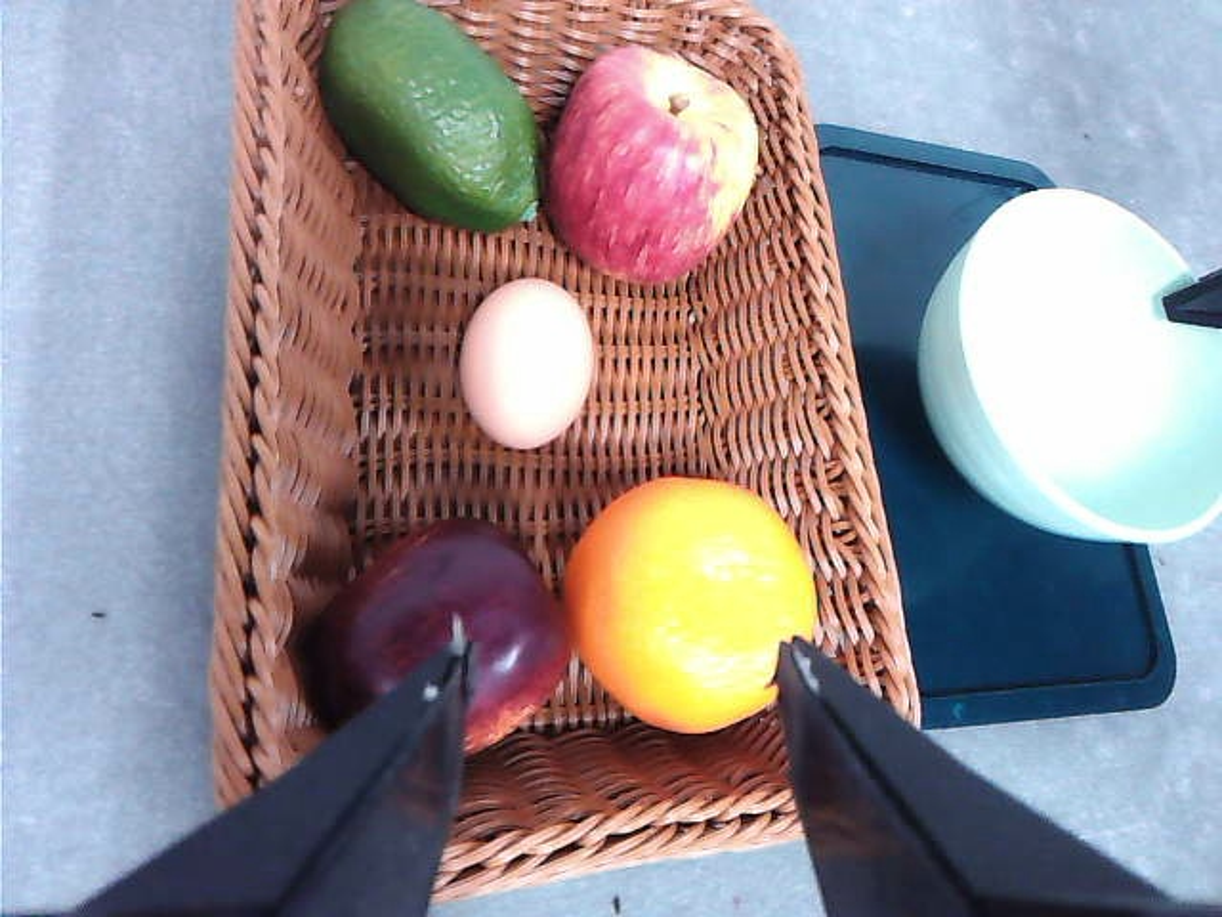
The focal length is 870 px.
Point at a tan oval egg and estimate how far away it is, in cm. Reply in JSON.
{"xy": [527, 344], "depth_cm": 27.3}
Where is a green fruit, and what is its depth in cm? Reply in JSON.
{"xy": [422, 106], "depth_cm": 27.2}
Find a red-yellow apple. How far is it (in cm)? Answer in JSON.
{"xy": [655, 148], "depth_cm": 27.6}
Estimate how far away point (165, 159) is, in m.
0.302
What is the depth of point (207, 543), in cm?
27.1
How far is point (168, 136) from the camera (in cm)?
30.5
